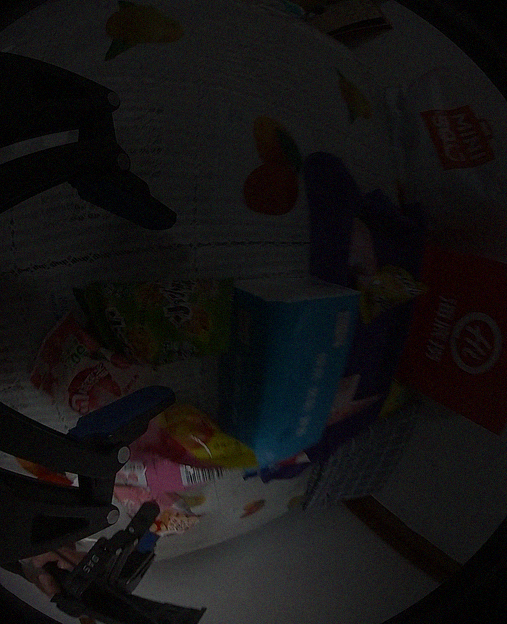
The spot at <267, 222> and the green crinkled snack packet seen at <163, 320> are 4 in apart.
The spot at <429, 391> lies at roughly 10 in from the camera.
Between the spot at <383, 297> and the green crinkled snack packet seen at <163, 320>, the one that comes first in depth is the green crinkled snack packet seen at <163, 320>.
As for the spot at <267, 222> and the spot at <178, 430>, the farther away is the spot at <267, 222>.
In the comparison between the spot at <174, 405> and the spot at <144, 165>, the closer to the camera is the spot at <144, 165>.
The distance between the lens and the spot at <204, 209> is 6 in.
